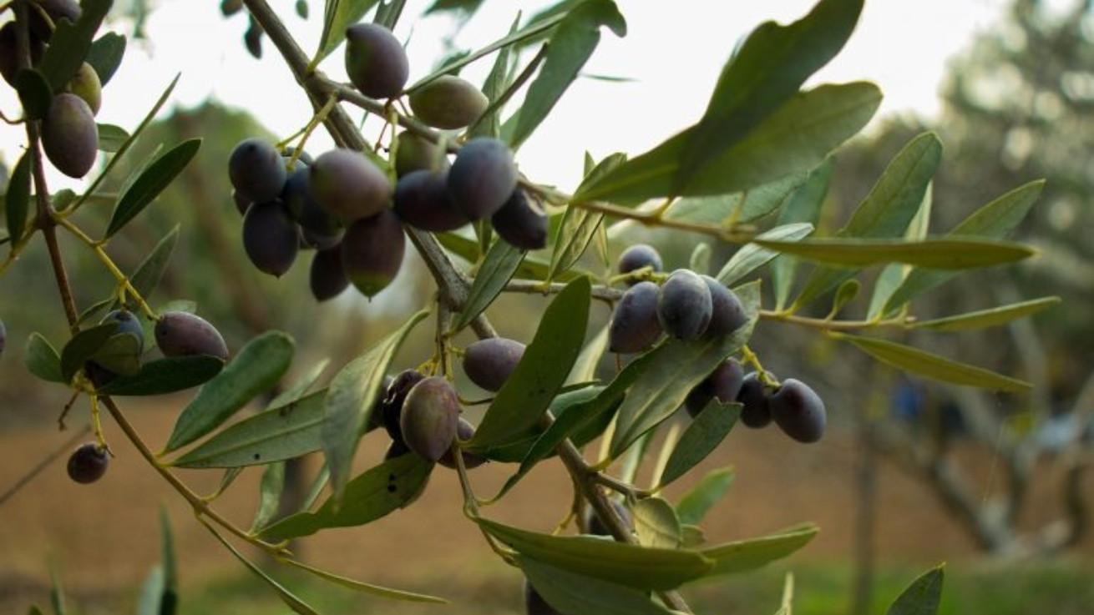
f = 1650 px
For this image, determine the depth of the olive cluster located at <367, 191>. A rough figure will do.
36 cm.
Would you mind estimating how wide the cluster of dark olives located at <317, 215> is? A rough figure will do.
5 cm.
narrower than 9 cm, the olive cluster located at <367, 191>? (yes/no)
Yes.
